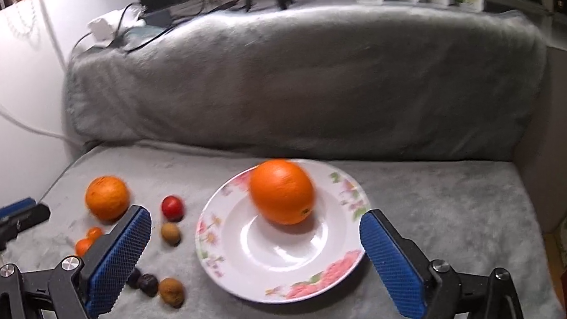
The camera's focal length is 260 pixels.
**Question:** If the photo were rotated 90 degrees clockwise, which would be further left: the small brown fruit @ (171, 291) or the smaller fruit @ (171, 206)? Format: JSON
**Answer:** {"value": "the small brown fruit"}

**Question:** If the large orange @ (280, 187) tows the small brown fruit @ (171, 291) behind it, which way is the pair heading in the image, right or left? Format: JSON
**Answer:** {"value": "right"}

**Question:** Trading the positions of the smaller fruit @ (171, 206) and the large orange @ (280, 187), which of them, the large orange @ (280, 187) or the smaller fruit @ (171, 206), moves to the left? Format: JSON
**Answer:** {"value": "the large orange"}

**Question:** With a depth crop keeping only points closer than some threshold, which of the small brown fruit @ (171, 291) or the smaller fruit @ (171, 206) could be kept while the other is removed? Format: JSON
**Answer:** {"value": "the small brown fruit"}

